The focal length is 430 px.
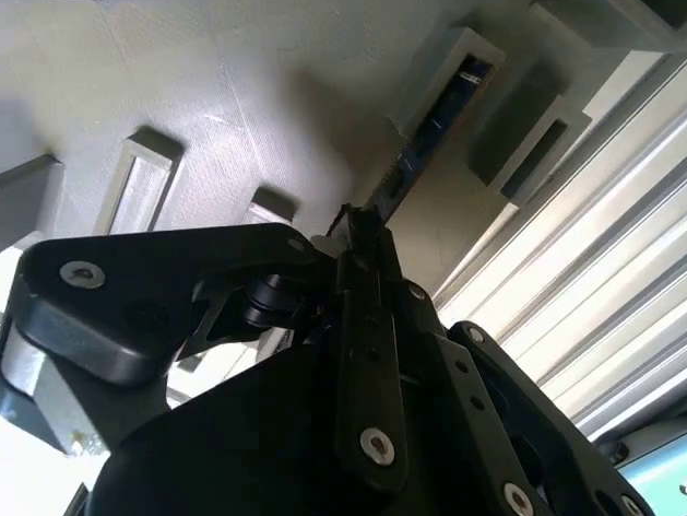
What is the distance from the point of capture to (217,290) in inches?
3.67

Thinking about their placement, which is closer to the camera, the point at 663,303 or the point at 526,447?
the point at 526,447

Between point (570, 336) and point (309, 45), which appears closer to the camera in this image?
point (309, 45)

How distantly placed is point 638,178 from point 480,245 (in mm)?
68

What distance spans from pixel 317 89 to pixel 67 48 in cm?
8.4

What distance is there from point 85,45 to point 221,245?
98 millimetres

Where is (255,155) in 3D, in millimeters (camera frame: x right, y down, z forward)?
(-33, -38, 160)

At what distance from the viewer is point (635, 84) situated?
0.156 metres

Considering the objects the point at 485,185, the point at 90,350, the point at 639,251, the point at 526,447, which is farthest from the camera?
the point at 639,251

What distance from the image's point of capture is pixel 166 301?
0.255ft

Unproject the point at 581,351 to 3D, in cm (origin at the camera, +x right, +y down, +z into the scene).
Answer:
(12.2, 4.8, 21.9)

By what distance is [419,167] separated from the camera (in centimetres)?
14.4

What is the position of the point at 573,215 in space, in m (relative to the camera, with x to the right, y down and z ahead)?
(0.098, -0.018, 0.182)

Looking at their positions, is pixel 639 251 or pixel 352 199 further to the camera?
pixel 639 251

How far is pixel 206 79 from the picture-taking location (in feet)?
0.481

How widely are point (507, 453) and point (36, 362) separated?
0.078 metres

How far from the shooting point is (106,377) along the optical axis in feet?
0.220

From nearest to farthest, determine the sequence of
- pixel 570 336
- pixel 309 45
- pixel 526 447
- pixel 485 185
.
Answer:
1. pixel 526 447
2. pixel 309 45
3. pixel 485 185
4. pixel 570 336

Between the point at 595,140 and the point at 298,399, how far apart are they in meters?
0.156

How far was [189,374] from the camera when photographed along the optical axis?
0.728 ft

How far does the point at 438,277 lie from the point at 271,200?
7.8cm

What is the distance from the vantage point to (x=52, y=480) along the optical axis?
0.874 feet

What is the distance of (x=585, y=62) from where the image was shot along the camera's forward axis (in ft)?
0.480
